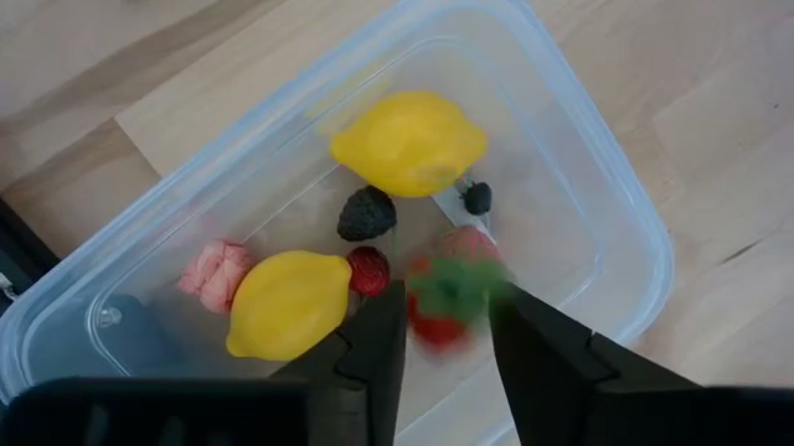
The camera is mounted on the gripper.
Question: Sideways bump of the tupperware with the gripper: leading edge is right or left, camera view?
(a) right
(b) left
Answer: a

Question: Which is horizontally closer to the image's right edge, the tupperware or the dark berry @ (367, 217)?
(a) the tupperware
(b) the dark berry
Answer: a

